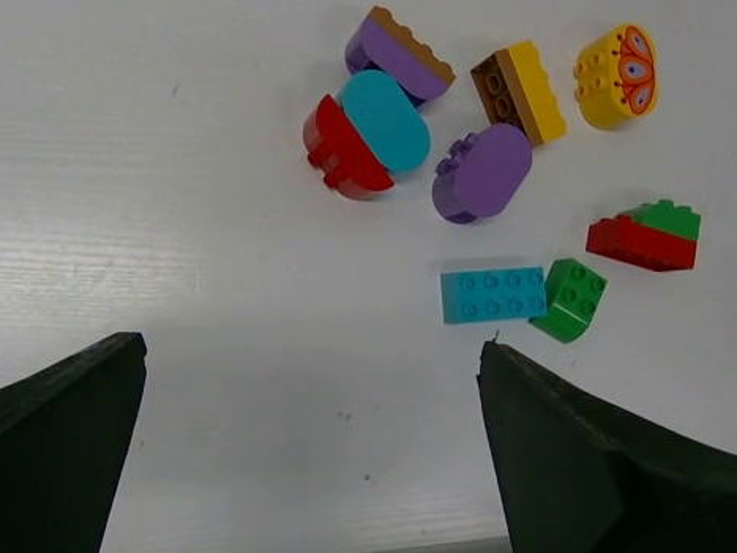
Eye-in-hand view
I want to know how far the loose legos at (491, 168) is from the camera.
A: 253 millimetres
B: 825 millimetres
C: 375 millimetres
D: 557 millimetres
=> C
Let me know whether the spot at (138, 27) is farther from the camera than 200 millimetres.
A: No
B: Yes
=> B
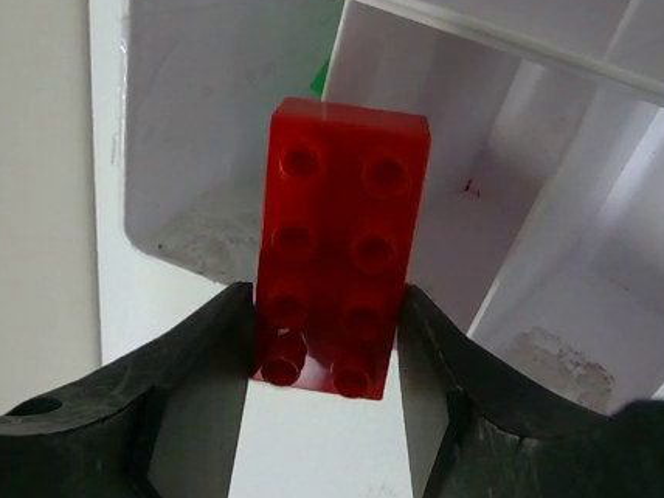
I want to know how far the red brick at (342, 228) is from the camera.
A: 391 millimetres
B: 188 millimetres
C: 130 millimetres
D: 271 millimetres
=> C
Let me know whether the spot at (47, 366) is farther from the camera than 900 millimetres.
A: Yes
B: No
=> B
